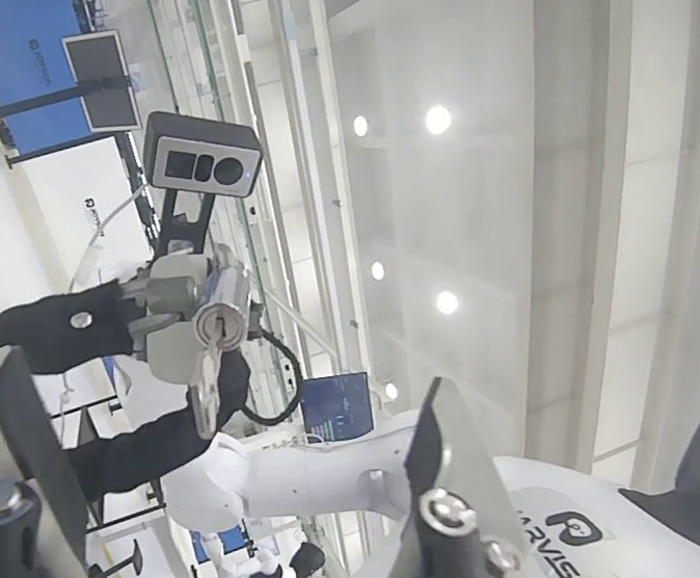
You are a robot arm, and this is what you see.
1. Depth of pixel (184, 70) from the viewer, in metres?
5.48 metres
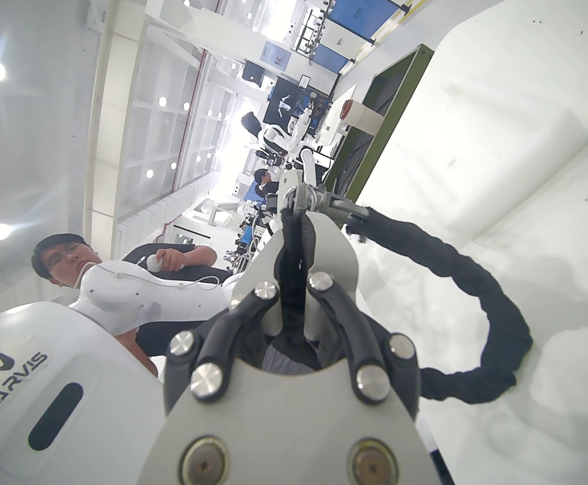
2. Depth of pixel (78, 38) from the viewer, in metres?
2.58 metres
